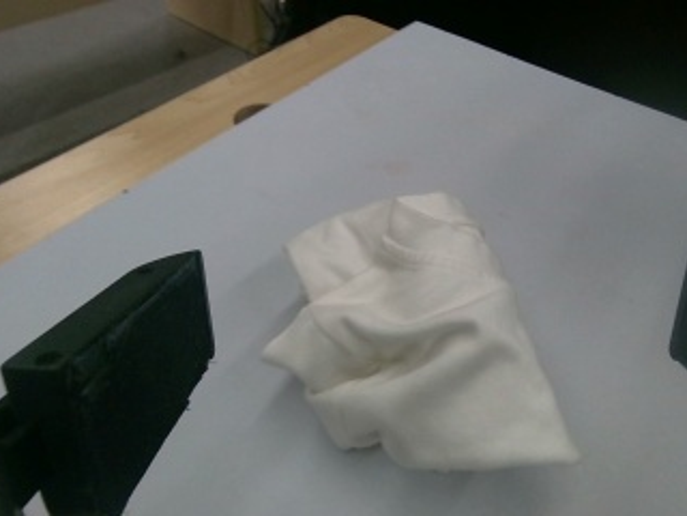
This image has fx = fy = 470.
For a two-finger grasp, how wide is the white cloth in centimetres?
I'd estimate 10.2 centimetres.
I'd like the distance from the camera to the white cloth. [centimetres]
Looks like 19.7 centimetres.
